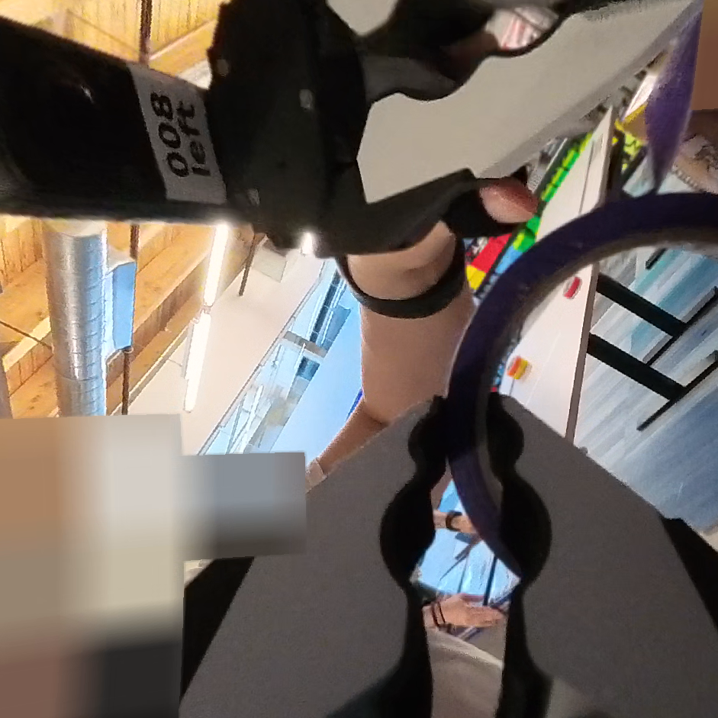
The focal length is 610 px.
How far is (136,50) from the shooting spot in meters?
4.42

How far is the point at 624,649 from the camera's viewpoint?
0.07 meters

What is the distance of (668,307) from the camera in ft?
10.85

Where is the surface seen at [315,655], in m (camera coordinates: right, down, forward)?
(-0.005, 0.036, 0.072)

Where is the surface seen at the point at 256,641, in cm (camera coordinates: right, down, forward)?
(-1.2, 3.5, 7.5)

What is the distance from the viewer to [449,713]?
1.265ft

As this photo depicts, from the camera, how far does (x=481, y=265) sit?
9.042 ft

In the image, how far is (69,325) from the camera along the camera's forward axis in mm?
3590

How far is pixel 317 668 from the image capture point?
0.229 feet

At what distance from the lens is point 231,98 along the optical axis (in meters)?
0.23

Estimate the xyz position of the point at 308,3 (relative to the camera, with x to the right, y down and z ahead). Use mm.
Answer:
(-10, -98, 200)

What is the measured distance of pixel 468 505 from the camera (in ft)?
0.43
